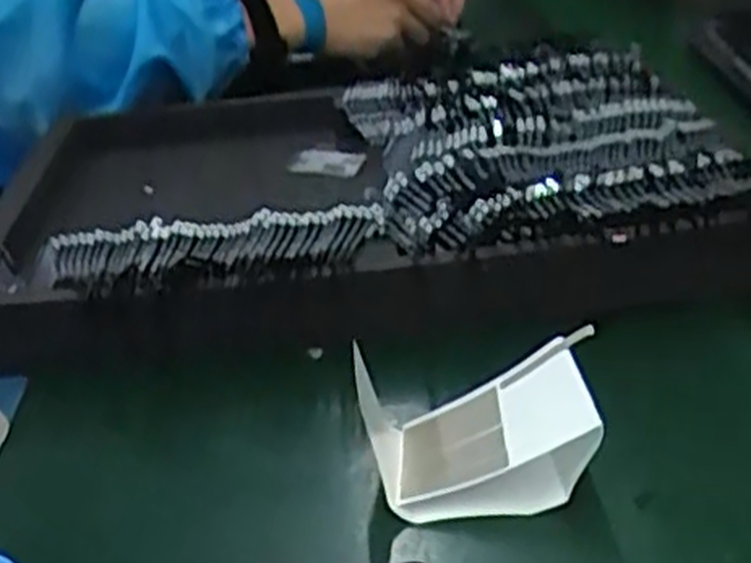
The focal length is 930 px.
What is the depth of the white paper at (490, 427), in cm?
37.4
